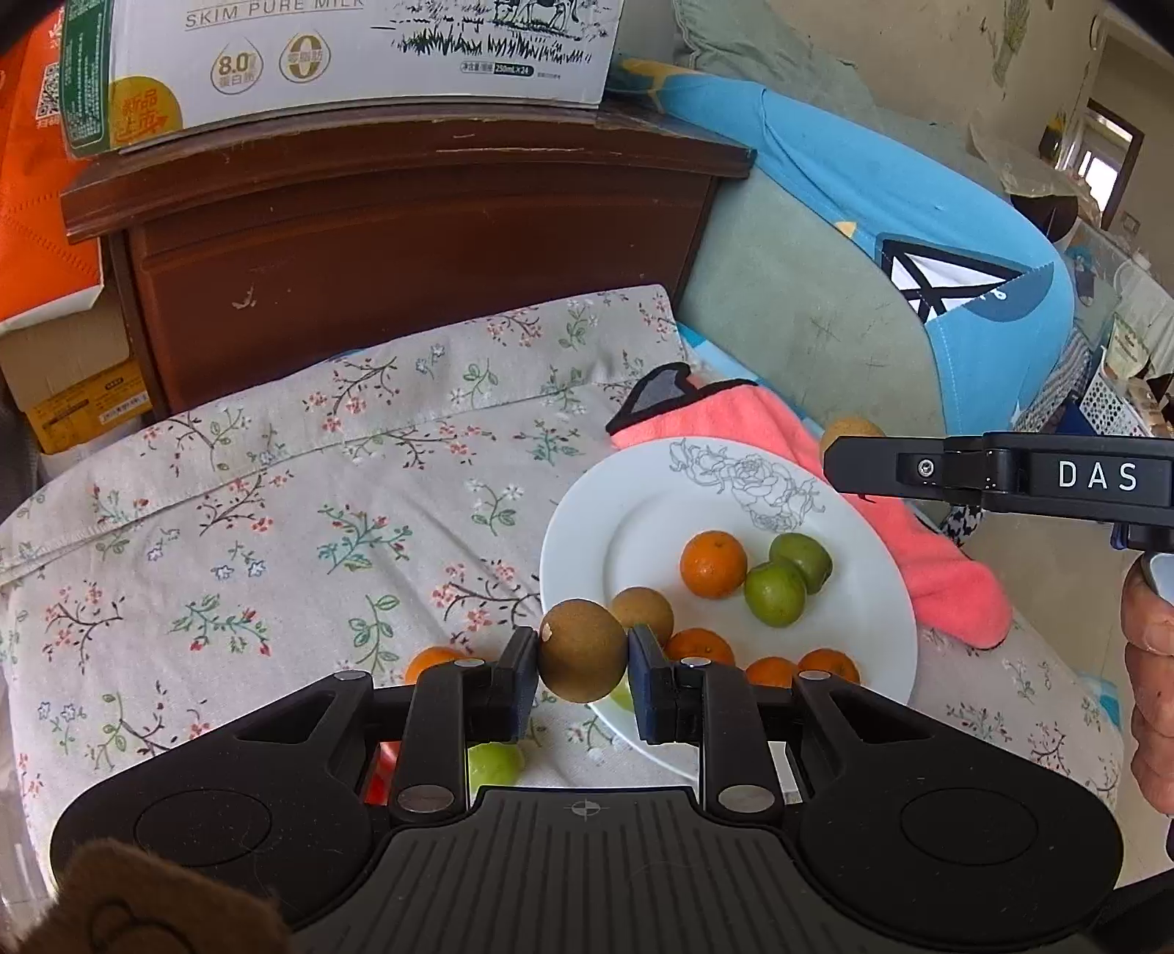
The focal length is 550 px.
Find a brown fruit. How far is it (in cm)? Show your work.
Pixel: (580, 637)
Edge pixels: (582, 599), (582, 702)
Span in the image = 702 − 599 = 103 px
Physical span ≈ 2.8 cm
Depth = focal length × physical span ÷ span in the image = 550 × 2.8 ÷ 103 = 15.0 cm
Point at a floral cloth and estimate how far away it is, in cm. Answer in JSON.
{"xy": [356, 511], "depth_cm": 26.7}
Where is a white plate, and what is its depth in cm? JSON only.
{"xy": [621, 528], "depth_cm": 28.2}
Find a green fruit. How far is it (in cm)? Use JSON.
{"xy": [797, 548], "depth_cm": 26.4}
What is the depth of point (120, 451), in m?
0.224
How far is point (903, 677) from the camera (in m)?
0.237
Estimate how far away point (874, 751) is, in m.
0.067
